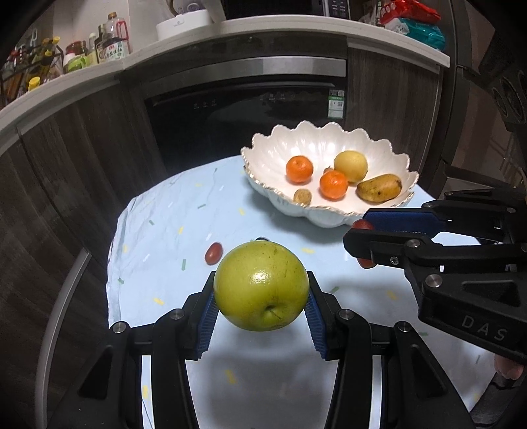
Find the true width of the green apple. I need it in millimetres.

44 millimetres

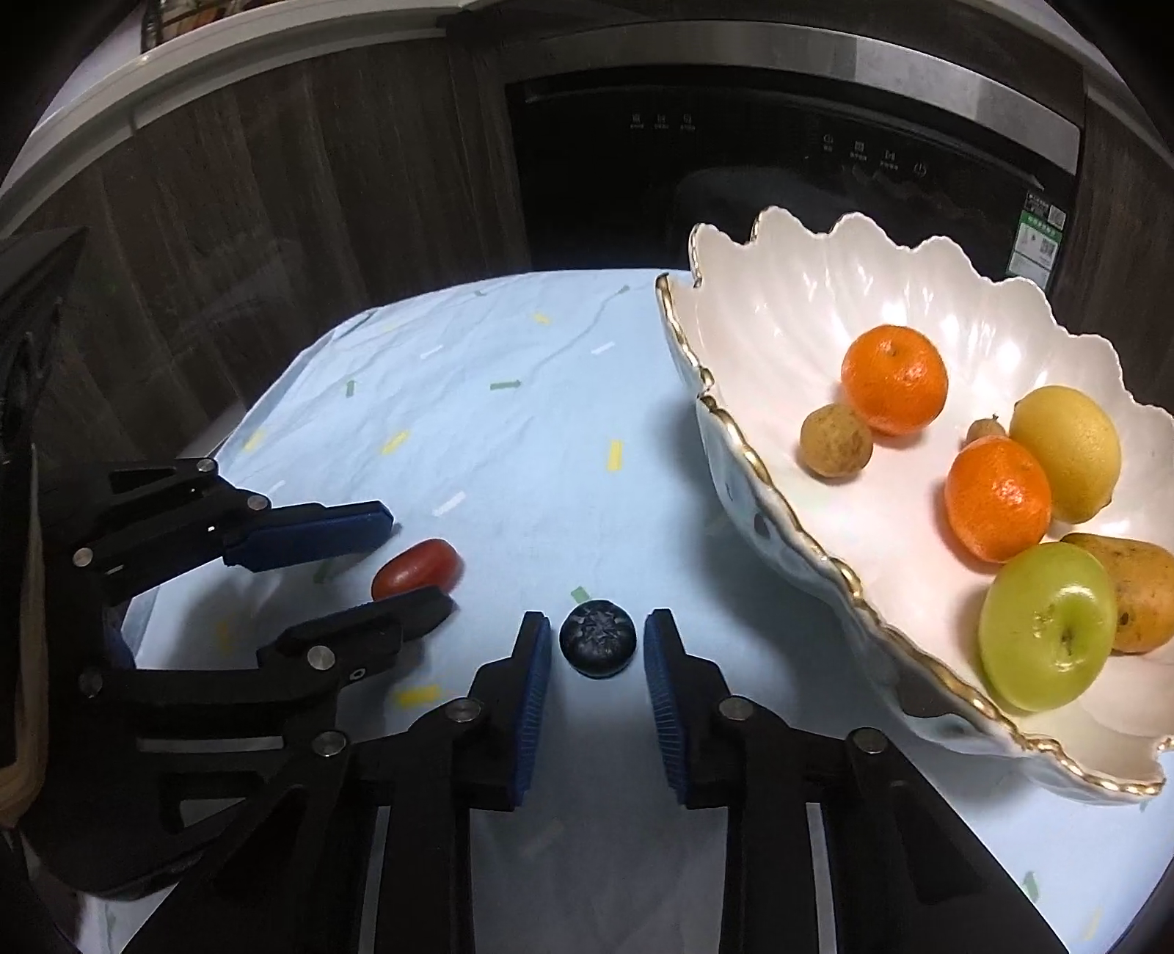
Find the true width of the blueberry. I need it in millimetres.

21 millimetres

